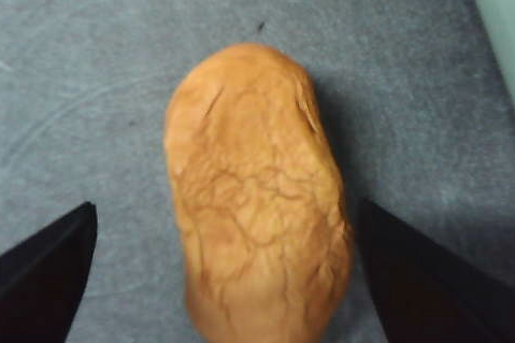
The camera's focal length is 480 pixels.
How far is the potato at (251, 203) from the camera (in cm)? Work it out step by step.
Physical span ≈ 4.5 cm
Endpoints: (174, 215), (343, 191)
Apparent span = √((343 - 174)² + (215 - 191)²) = 171 px
Depth = focal length × physical span / apparent span = 480 × 4.5 / 171 = 12.6 cm
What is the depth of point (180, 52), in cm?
18.5
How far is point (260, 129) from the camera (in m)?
0.130
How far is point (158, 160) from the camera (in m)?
0.177
